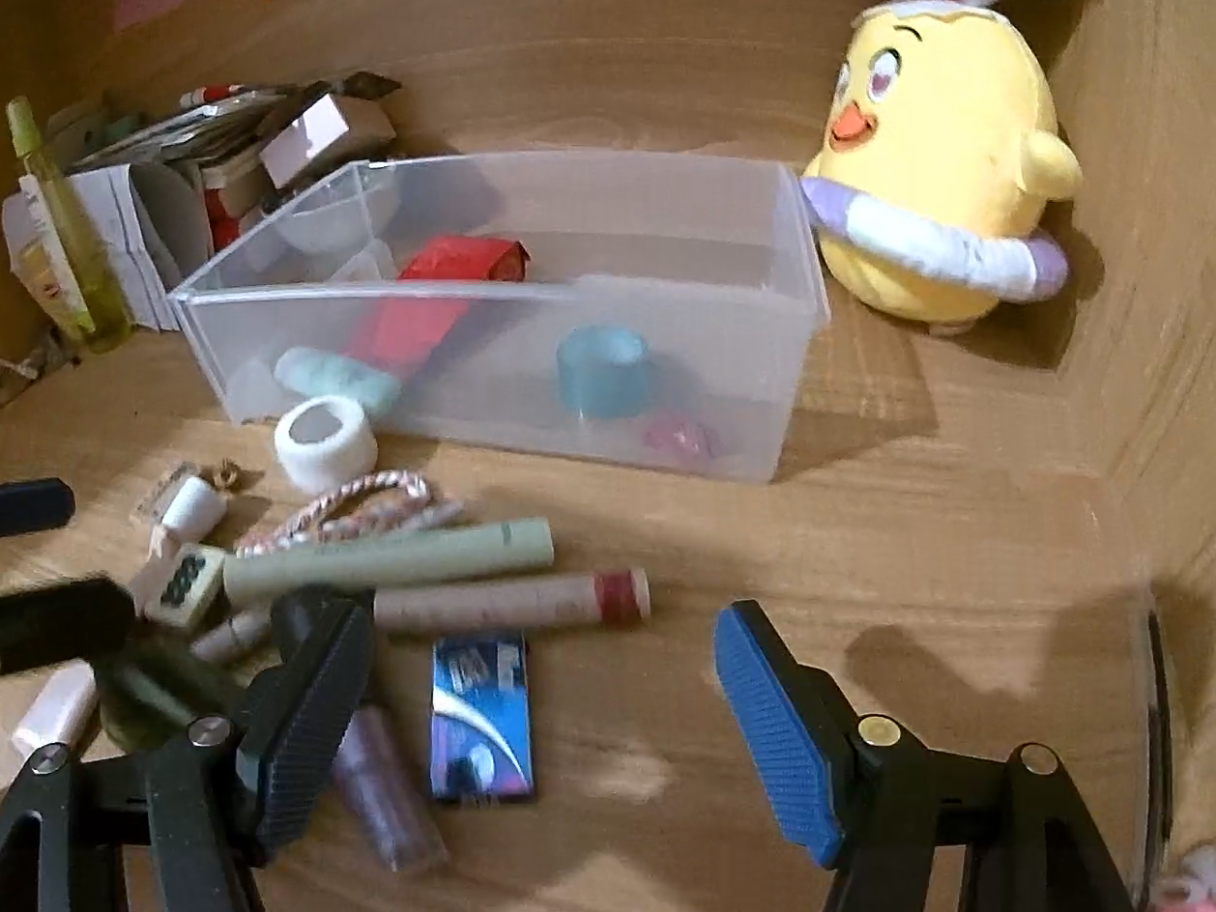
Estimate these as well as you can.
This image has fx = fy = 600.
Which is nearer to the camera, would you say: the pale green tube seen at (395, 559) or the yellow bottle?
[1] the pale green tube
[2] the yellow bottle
[1]
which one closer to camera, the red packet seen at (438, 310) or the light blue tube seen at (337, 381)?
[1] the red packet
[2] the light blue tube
[1]
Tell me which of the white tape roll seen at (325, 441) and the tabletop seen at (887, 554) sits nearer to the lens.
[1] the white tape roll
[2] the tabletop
[2]
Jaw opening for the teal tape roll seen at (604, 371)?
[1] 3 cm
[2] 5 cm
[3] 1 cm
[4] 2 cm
[1]
